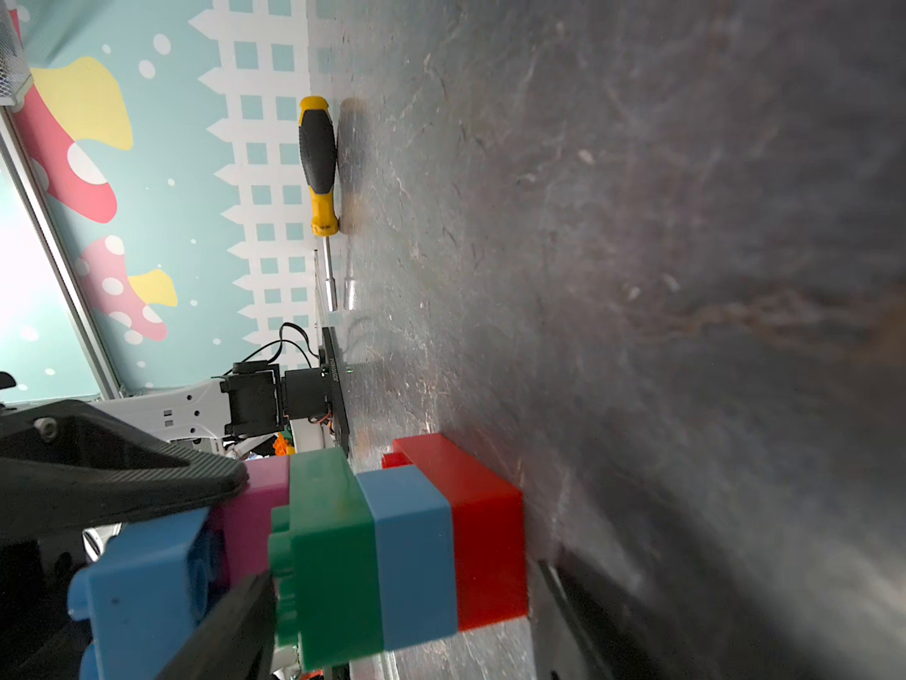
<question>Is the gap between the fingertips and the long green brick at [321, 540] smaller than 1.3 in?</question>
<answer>yes</answer>
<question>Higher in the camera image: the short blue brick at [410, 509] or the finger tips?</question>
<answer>the short blue brick at [410, 509]</answer>
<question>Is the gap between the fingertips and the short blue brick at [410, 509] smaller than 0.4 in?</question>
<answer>no</answer>
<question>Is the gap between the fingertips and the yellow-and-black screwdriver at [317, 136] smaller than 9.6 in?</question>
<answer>no</answer>
